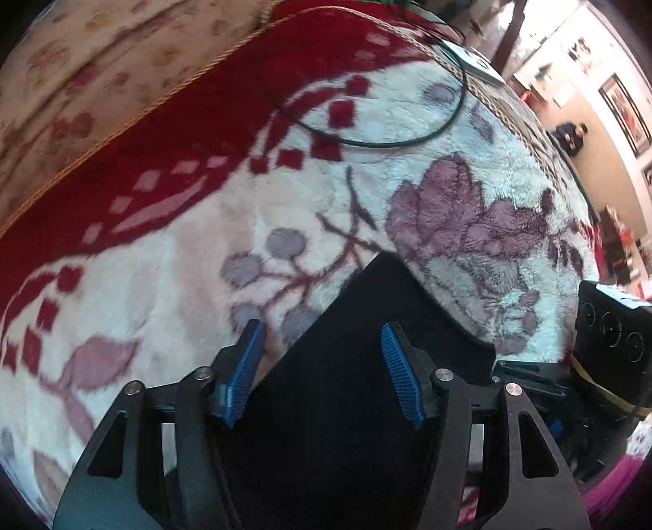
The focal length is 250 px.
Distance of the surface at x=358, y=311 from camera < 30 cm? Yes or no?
yes
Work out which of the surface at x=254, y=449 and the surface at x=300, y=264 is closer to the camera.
The surface at x=254, y=449 is the nearer one.
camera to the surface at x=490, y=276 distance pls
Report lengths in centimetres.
The depth is 16.2 cm.
